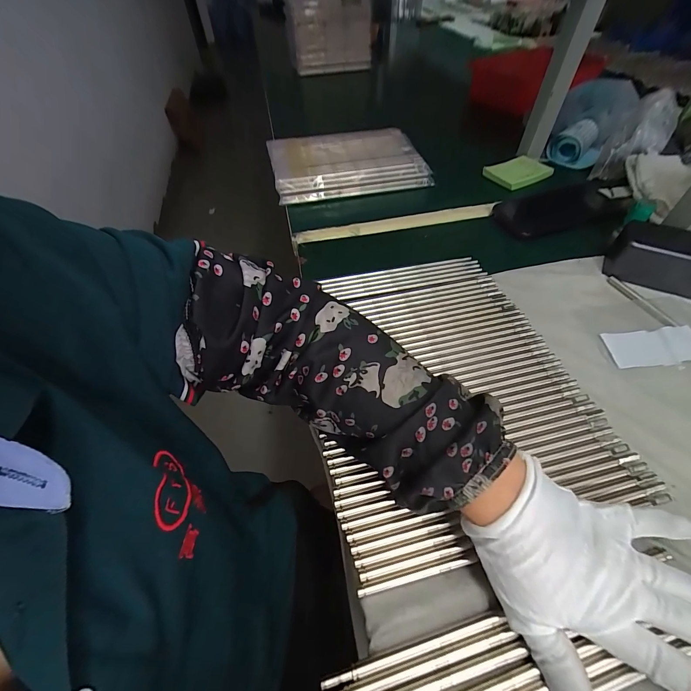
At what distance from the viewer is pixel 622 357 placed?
323 millimetres

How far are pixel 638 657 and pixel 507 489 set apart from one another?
0.372ft

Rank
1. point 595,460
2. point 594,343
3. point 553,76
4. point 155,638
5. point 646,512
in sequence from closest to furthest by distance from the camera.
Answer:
point 155,638, point 646,512, point 595,460, point 594,343, point 553,76

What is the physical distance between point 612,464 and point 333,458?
0.725ft

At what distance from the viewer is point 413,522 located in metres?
0.235

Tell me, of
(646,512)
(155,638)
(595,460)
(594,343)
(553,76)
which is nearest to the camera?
(155,638)

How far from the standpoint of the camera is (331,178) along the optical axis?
1.719 ft

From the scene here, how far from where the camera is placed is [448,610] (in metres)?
0.206

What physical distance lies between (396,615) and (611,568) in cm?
13.2

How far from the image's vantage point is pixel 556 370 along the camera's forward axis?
0.314 metres

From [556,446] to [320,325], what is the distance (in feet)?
0.721

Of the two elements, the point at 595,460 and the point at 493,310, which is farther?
the point at 493,310

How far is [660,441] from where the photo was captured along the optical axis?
27.2cm

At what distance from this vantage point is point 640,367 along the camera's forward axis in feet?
1.036

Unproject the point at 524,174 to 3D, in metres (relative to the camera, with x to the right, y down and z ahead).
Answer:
(0.304, -0.289, 0.553)

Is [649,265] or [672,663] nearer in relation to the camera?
[672,663]

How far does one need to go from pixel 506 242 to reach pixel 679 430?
306 millimetres

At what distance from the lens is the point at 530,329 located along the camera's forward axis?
348 millimetres

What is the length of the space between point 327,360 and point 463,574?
0.169 m

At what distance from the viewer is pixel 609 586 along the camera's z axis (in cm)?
19.0

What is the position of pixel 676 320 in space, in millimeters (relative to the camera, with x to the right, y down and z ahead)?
(352, -27, 346)

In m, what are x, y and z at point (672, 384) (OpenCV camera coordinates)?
(0.305, 0.036, 0.304)
